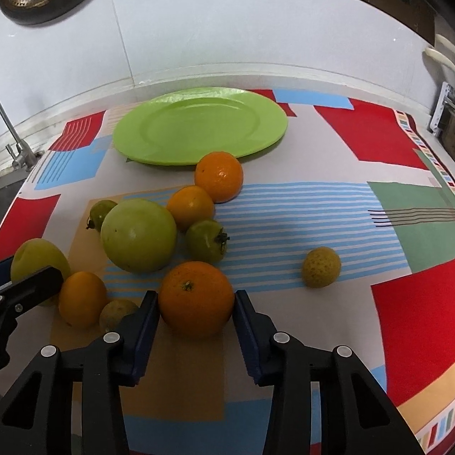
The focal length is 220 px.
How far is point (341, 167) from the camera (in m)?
0.193
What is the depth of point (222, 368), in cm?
11.1
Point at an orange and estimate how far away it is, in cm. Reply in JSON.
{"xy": [195, 293], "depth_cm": 10.0}
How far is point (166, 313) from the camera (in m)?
0.105
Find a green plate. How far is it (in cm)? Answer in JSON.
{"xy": [173, 128], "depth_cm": 25.7}
